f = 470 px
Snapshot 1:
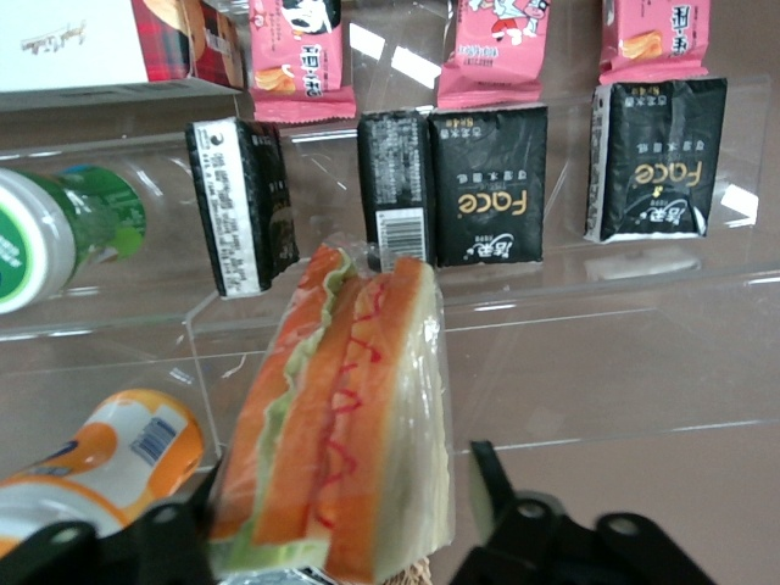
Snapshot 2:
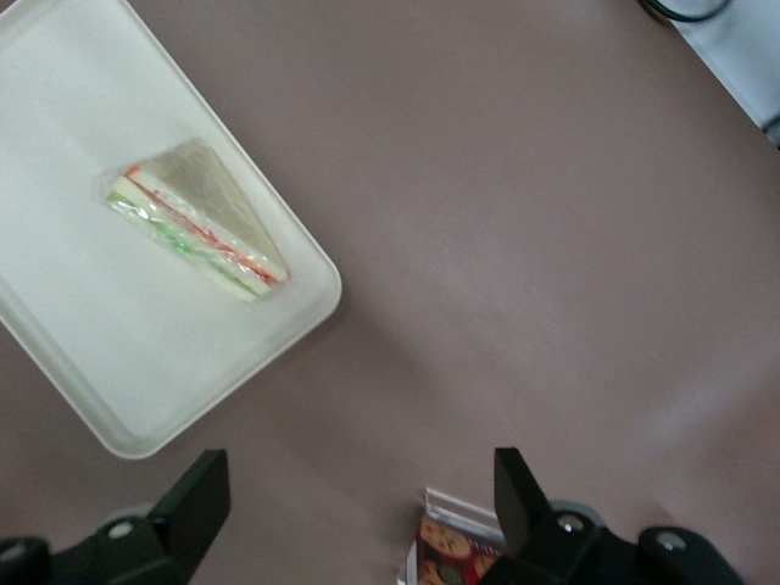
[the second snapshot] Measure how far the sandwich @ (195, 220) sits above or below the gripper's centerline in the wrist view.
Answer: up by 8.2 cm
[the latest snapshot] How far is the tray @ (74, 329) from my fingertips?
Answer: 39.5 cm
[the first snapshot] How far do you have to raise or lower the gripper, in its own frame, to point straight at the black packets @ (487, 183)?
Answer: up by 9.5 cm
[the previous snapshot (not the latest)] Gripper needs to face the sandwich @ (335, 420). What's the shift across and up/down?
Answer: left by 0.7 cm / up by 2.0 cm
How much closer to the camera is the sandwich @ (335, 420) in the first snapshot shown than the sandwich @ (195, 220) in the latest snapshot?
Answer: 20.4 cm
